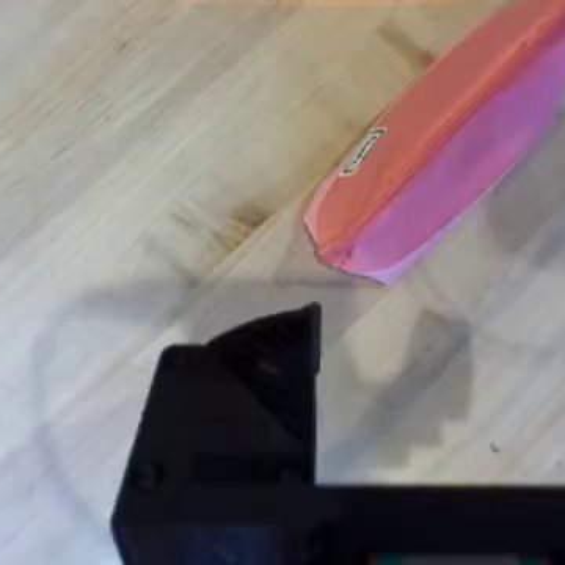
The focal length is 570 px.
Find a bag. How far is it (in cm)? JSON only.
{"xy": [452, 143], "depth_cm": 30.8}
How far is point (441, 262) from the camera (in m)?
0.40
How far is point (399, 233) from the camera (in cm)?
32.5
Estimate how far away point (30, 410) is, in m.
0.34
